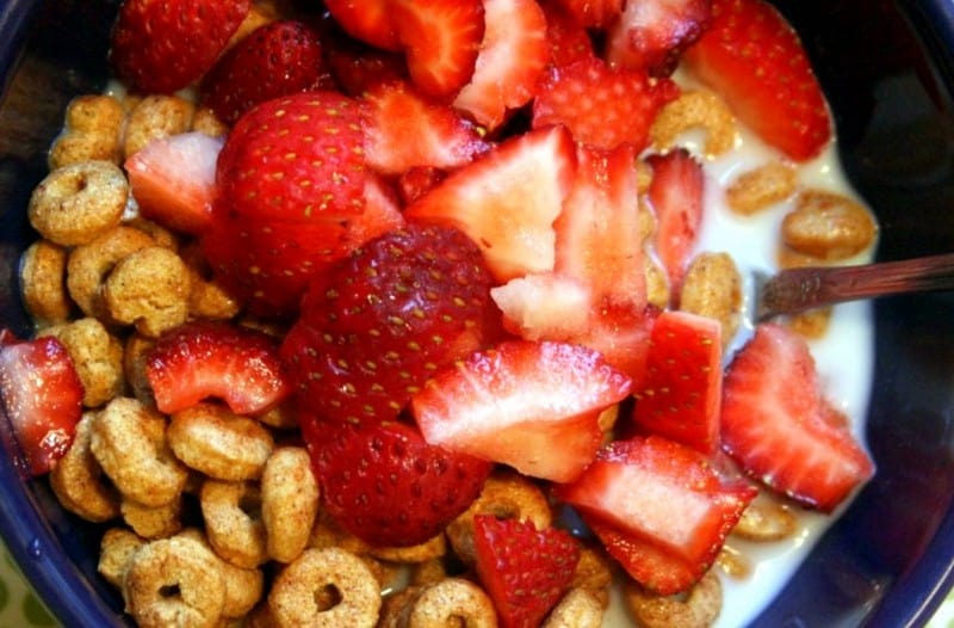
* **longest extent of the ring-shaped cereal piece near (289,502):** 0.5 in
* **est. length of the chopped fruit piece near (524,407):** 1.1 in
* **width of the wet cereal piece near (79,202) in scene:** 0.5 in
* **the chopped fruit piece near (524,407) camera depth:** 9.1 in
